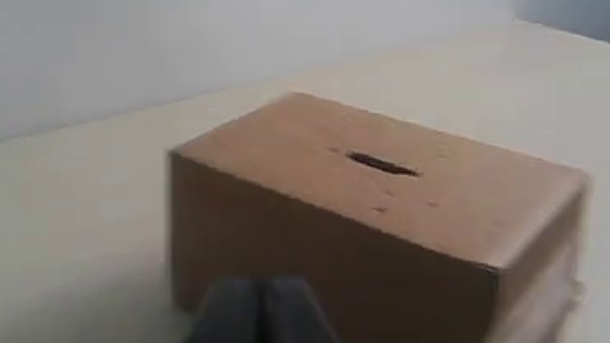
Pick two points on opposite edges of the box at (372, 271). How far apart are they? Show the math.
Physical size ≈ 22.4 cm
Opposite edges: (170, 215), (560, 325)
Apparent size = √((560 - 170)² + (325 - 215)²) = 405 px
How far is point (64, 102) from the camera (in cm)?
72.7
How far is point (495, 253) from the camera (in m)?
0.362
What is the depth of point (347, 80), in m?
0.870
